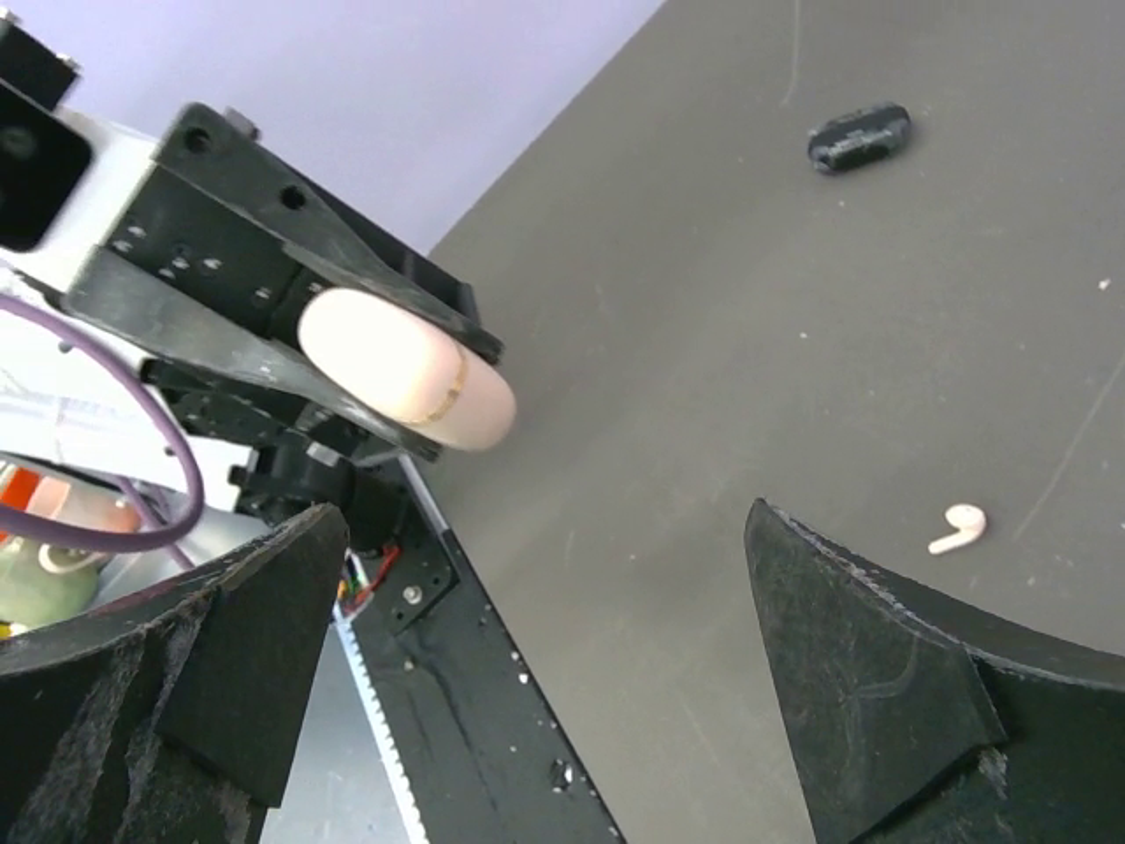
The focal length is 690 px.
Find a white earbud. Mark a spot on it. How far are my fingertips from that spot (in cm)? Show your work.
Where the fingertips would meet: at (545, 521), depth ≈ 14.9 cm
White earbud: at (967, 519), depth ≈ 35.1 cm
Ahead = object depth − fingertip depth = 35.1 − 14.9 = 20.2 cm
Right of the fingertips ≈ 21.2 cm
Down from the fingertips ≈ 2.7 cm
Straight-line distance = √(ahead² + right² + down²) = √(20.2² + 21.2² + 2.7²) = 29.4 cm
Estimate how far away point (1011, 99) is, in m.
0.45
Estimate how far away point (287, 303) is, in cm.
22.5
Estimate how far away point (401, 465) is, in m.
0.61
